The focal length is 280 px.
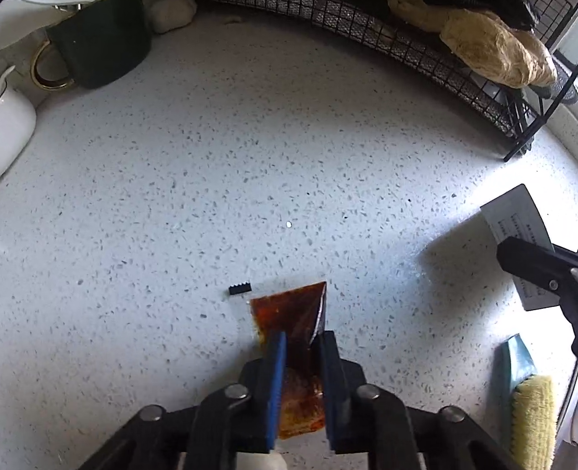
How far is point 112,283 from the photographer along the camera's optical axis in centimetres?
12.4

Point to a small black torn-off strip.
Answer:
(240, 289)

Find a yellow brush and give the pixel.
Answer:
(529,418)

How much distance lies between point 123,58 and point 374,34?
0.704 feet

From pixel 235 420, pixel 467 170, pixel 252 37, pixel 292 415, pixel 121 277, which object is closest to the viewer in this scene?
pixel 235 420

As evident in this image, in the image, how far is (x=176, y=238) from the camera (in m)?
0.134

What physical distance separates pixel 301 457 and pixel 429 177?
6.69 inches

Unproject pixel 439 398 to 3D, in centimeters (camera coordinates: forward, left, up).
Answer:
(10.8, -7.7, -8.1)

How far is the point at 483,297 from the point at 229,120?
0.610ft

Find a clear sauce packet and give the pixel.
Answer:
(291, 313)

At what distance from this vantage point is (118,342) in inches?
4.47

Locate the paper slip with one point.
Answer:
(515, 217)

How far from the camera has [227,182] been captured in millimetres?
147

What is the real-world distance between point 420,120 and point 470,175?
0.172 feet

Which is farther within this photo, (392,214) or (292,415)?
(392,214)

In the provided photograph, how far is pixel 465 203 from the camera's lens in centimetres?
15.0

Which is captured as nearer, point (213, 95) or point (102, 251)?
point (102, 251)

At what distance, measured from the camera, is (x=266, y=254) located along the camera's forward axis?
133 mm

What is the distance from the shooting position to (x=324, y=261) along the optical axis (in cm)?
13.3

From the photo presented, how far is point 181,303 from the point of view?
123 mm

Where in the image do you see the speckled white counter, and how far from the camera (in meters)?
(205,185), 0.146 meters

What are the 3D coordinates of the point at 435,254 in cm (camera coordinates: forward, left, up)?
(13.7, -8.0, -0.9)
